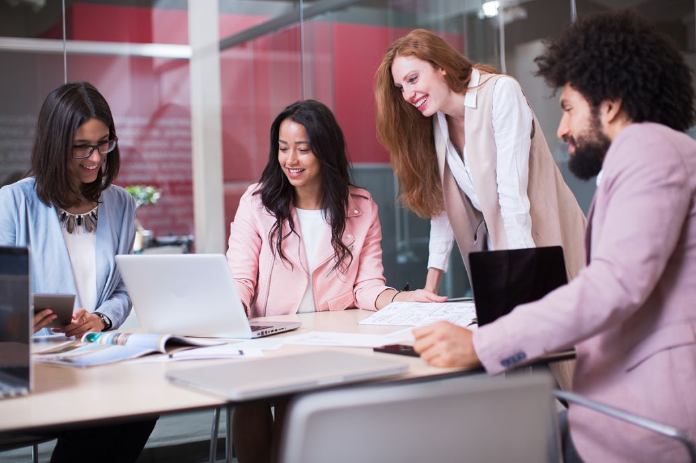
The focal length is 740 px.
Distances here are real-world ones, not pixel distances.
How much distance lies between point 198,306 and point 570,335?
39.6 inches

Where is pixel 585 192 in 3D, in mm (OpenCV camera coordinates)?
(1404, -232, 4367)

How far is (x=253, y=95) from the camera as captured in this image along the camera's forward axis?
5762 millimetres

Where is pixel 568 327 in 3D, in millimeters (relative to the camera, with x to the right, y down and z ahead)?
(416, 182, 1393)

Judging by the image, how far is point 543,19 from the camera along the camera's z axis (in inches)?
179

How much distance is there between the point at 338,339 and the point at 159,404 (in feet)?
2.33

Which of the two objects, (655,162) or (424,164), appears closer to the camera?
(655,162)

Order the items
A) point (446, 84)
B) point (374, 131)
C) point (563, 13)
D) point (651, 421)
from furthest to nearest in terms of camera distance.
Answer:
point (374, 131) → point (563, 13) → point (446, 84) → point (651, 421)

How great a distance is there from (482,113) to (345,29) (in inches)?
119

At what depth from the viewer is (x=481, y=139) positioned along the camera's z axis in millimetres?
2744

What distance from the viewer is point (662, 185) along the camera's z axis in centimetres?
137

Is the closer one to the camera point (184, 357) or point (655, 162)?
point (655, 162)

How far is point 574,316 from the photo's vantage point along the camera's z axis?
1385 millimetres

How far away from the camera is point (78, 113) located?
2428 millimetres

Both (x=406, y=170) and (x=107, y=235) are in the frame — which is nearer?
(x=107, y=235)

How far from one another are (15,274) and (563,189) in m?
2.05

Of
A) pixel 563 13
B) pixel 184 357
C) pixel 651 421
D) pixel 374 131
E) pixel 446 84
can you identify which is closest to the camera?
pixel 651 421

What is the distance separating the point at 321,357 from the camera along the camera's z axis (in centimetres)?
156

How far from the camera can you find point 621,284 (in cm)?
136

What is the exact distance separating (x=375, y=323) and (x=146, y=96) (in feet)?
12.2

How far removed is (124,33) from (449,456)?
4.76 metres

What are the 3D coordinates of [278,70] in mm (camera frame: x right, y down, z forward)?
(-540, -1254, 5734)

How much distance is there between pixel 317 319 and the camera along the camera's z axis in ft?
7.98
